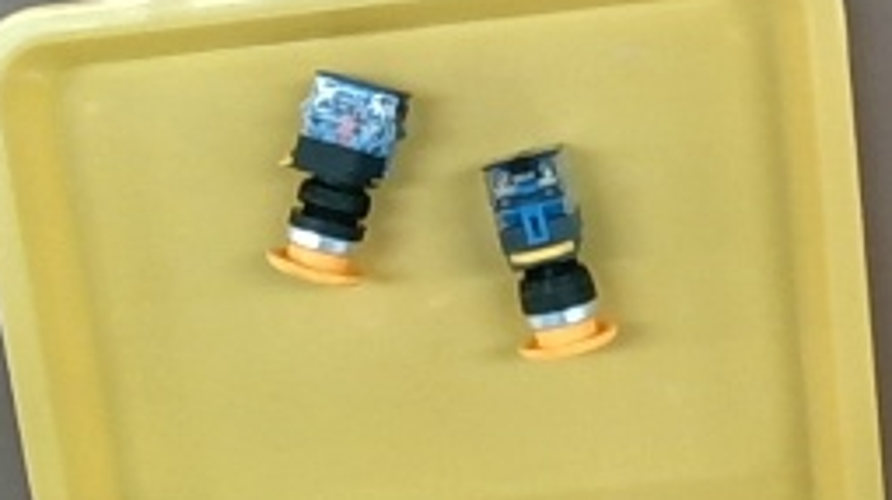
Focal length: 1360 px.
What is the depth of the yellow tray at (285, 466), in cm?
52.5
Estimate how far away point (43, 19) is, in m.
0.51
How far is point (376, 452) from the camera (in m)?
0.56
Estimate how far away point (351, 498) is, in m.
0.56
